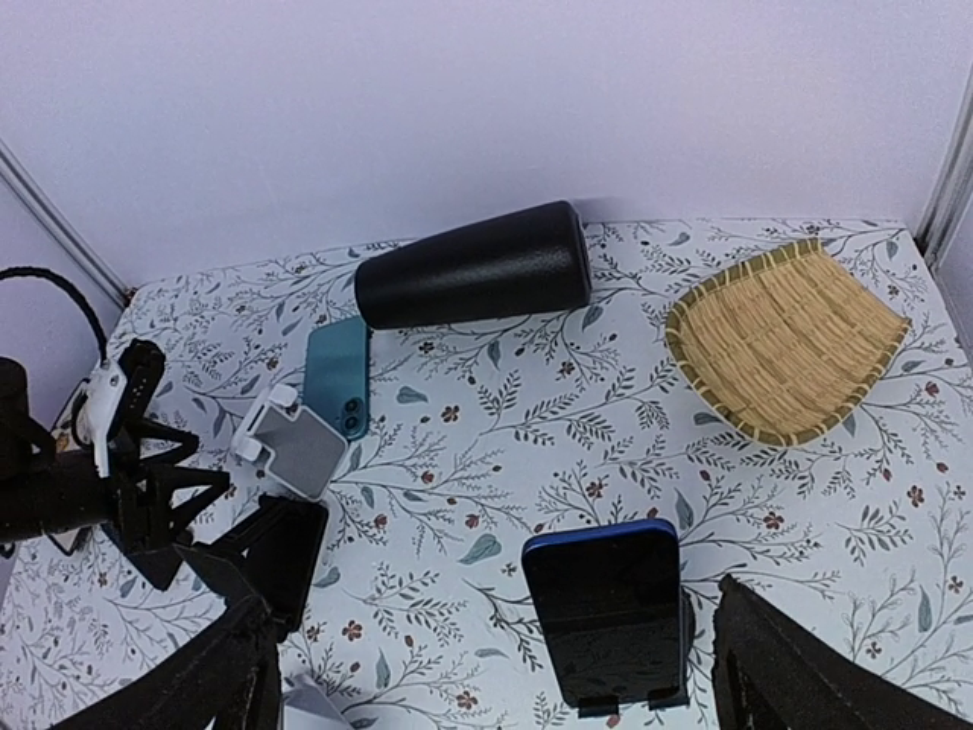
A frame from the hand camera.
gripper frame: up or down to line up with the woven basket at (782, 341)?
down

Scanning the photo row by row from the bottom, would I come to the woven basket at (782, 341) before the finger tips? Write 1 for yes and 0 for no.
0

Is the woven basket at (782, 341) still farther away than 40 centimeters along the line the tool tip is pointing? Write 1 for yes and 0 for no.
0

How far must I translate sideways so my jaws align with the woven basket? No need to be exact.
right: 25 centimeters

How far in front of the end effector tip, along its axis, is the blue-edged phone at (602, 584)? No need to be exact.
9 centimeters

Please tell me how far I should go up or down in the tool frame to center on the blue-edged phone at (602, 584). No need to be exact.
down: 10 centimeters

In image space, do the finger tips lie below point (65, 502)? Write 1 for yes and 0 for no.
1

